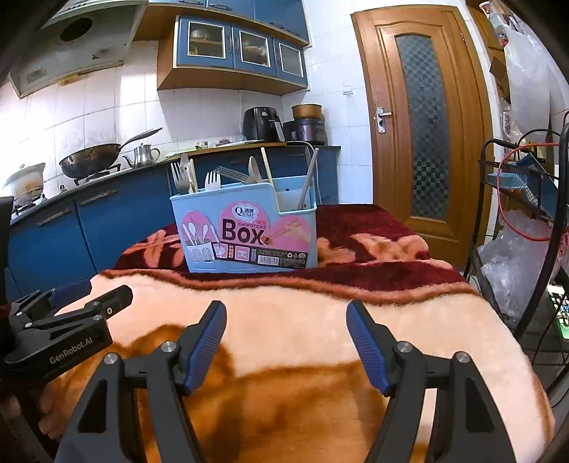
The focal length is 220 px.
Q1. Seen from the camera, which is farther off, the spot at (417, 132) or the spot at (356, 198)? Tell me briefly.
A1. The spot at (356, 198), I'd say.

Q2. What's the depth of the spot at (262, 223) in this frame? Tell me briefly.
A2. Close to 25.3 cm.

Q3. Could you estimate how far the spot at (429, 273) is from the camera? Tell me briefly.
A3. It's 22.3 cm away.

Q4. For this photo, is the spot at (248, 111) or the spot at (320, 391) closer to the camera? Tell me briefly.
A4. The spot at (320, 391) is closer.

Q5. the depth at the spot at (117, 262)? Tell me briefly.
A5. About 34.8 cm from the camera.

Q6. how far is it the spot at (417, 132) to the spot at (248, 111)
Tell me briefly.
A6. Looks like 108.2 cm.

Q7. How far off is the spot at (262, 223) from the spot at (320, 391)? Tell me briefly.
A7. Estimated: 18.8 cm.

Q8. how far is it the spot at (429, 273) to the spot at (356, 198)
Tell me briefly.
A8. It's about 145.5 cm.

